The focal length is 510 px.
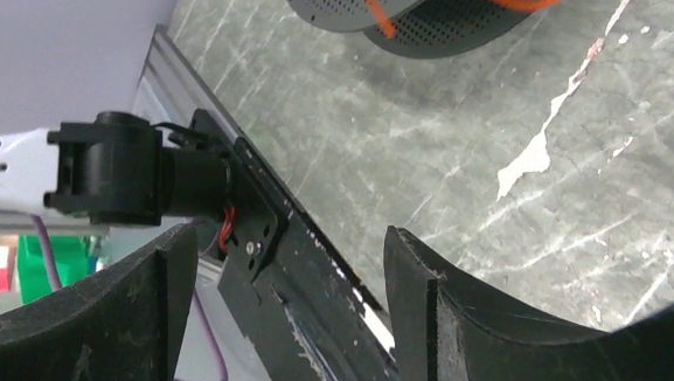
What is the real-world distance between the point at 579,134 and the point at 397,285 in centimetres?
16.0

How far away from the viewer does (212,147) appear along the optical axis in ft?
1.567

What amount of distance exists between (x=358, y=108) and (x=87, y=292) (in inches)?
10.92

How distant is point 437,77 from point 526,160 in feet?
0.254

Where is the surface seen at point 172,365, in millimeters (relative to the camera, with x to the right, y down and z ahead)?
(-40, 42, 122)

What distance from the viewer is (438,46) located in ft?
0.988

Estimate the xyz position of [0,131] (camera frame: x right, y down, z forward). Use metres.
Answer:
(-0.429, -0.075, 0.616)

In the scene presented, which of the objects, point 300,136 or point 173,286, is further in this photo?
point 300,136

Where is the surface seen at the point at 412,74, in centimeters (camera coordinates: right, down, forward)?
(4.7, -7.3, 31.9)

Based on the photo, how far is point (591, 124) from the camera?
0.236 metres

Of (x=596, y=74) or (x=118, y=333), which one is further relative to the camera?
(x=596, y=74)

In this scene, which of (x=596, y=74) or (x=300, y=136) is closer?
(x=596, y=74)

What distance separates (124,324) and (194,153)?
363mm

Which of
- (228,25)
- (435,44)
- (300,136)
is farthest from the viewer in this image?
(228,25)

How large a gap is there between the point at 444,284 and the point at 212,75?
476 mm

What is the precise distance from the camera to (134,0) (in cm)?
61.2

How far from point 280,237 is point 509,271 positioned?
19.8cm

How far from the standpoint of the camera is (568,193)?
242 mm

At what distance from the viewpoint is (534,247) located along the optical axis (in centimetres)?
25.3

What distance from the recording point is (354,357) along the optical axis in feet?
1.115

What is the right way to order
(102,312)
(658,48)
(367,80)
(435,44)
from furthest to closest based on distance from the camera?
(367,80) > (435,44) > (658,48) > (102,312)

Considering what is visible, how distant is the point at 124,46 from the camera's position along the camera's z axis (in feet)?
2.095

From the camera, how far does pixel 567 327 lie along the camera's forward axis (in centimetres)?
7.5
